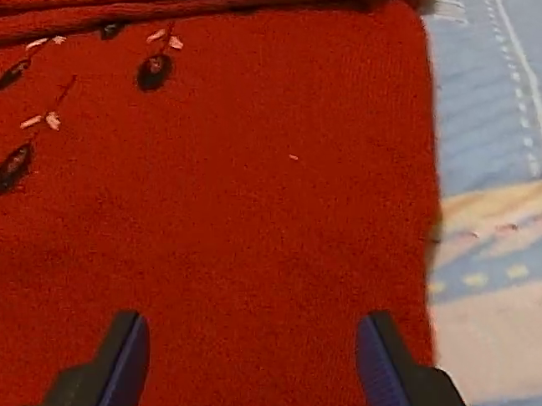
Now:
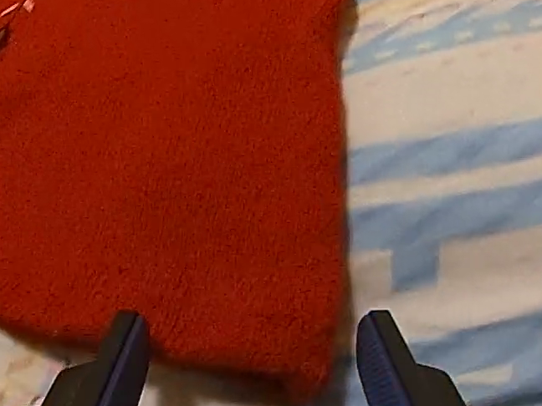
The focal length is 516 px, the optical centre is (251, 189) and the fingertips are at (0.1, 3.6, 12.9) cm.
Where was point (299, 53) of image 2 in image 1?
[380, 262]
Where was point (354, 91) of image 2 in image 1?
[444, 326]
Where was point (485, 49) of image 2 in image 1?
out of view
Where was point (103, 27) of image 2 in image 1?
[144, 175]
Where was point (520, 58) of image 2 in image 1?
out of view
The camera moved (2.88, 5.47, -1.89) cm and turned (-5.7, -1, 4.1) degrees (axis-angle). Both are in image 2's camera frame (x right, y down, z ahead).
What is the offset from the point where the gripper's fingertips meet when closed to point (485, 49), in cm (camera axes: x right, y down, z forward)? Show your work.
Same point in image 1: out of view, so can't triangulate
Depth ≈ 15.3 cm
Right of the camera ≈ 7.7 cm
Down from the camera ≈ -4.6 cm
Offset = (right, down, depth) - fingertips = (7.7, -4.6, 15.3) - (0.1, 3.6, 12.9) = (7.6, -8.2, 2.4) cm
Would closing now pinch that exact spot? no
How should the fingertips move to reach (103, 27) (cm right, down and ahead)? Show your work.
Same point in image 1: (144, 175)
Lens distortion: too large to triangulate
Depth ≈ 23.4 cm
Right of the camera ≈ -7.2 cm
Down from the camera ≈ -7.9 cm
Offset = (right, down, depth) - fingertips = (-7.2, -7.9, 23.4) - (0.1, 3.6, 12.9) = (-7.3, -11.5, 10.5) cm
Would closing now pinch that exact spot? no
